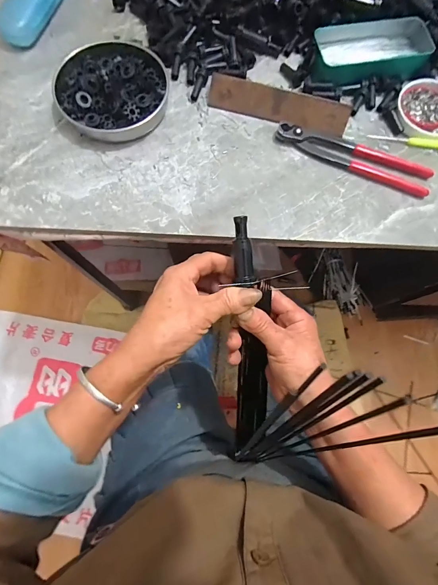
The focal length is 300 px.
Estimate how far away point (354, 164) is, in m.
0.37
